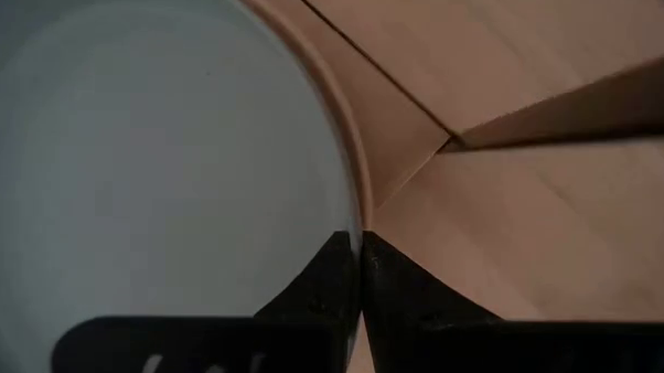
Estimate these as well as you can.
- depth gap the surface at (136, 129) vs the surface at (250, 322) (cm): 11
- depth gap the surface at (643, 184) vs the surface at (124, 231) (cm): 3
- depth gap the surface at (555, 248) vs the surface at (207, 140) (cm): 5
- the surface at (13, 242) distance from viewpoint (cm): 16
